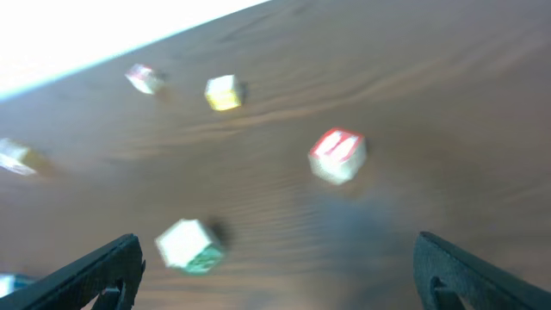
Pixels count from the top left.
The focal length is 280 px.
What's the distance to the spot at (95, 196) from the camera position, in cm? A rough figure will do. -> 34
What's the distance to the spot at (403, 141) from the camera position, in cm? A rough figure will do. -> 25
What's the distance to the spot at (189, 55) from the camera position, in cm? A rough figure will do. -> 50
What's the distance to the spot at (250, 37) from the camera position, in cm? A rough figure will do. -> 47
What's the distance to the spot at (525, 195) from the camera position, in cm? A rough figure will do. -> 20
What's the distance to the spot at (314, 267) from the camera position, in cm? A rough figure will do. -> 21
